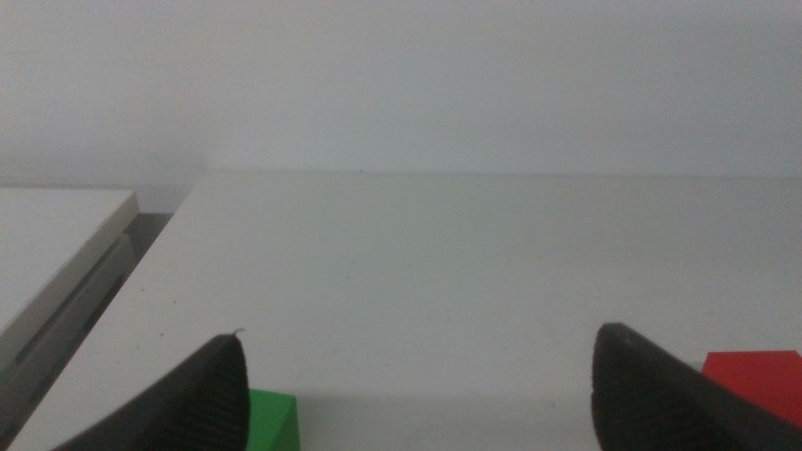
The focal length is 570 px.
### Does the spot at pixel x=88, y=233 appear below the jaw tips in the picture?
no

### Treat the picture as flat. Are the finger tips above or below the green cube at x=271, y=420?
above

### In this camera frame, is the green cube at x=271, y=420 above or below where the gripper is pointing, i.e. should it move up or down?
down

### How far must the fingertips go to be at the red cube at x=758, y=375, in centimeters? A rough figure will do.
25 cm

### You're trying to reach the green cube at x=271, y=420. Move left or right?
left

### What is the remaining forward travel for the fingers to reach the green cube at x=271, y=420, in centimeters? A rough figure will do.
12 cm

